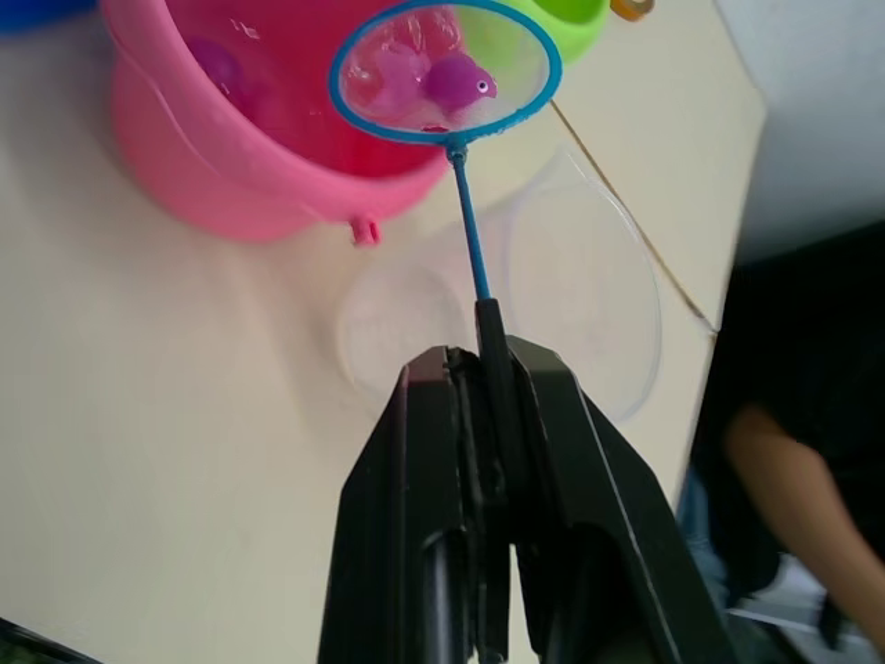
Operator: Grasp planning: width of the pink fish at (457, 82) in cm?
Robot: 2.0 cm
